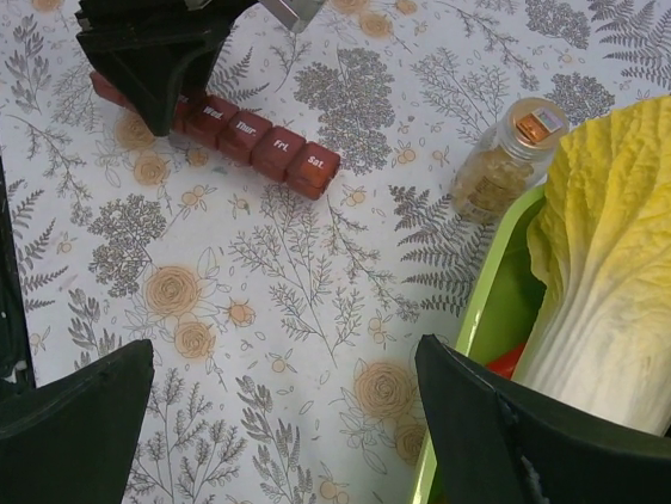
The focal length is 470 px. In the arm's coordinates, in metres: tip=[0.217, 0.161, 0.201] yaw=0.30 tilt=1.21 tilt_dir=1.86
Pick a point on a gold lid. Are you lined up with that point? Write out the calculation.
Gold lid: at (540, 123)
Spot straight below the gripper: (280, 408)
Offset right in the picture ≈ 0.158 m
Offset up in the picture ≈ 0.163 m
Picture right, in the arm's axes = (cos(yaw), sin(yaw)) = (cos(0.30), sin(0.30)) = (0.955, 0.296)
Picture up, in the arm's axes = (-sin(yaw), cos(yaw)) = (-0.296, 0.955)
Move = offset right * picture right + offset up * picture up = 0.158 * (0.955, 0.296) + 0.163 * (-0.296, 0.955) = (0.103, 0.202) m
Target = tip + move = (0.217, 0.161) + (0.103, 0.202) = (0.320, 0.363) m
Distance to move = sqrt(0.103^2 + 0.202^2) = 0.227 m
Lined up (within 0.02 m)? 0.227 >= 0.02, so no
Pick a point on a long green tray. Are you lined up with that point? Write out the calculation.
Long green tray: at (505, 302)
Spot straight below the gripper: (280, 408)
Offset right in the picture ≈ 0.165 m
Offset up in the picture ≈ 0.077 m
Picture right, in the arm's axes = (cos(yaw), sin(yaw)) = (cos(0.30), sin(0.30)) = (0.955, 0.296)
Picture up, in the arm's axes = (-sin(yaw), cos(yaw)) = (-0.296, 0.955)
Move = offset right * picture right + offset up * picture up = 0.165 * (0.955, 0.296) + 0.077 * (-0.296, 0.955) = (0.135, 0.122) m
Target = tip + move = (0.217, 0.161) + (0.135, 0.122) = (0.352, 0.283) m
Distance to move = sqrt(0.135^2 + 0.122^2) = 0.182 m
Lined up (within 0.02 m)? 0.182 >= 0.02, so no
